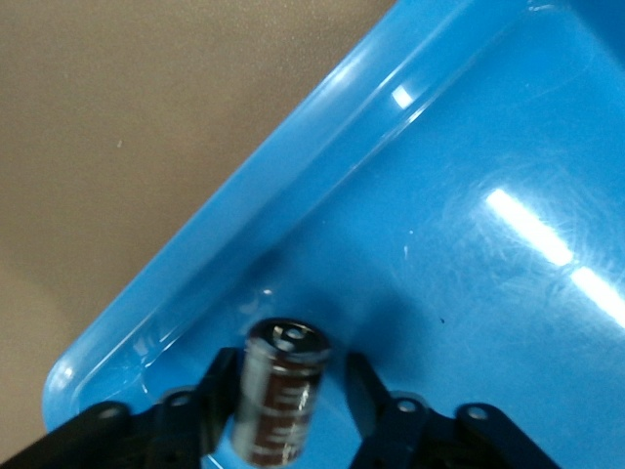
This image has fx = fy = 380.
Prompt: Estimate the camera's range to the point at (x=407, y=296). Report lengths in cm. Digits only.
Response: 14.1

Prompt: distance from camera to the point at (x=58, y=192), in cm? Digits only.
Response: 15.7

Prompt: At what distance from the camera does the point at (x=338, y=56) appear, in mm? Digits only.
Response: 128

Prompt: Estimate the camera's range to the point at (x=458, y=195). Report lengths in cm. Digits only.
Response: 13.0

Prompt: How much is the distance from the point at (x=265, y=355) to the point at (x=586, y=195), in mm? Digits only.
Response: 119

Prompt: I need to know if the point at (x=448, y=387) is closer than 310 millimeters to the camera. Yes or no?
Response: Yes.

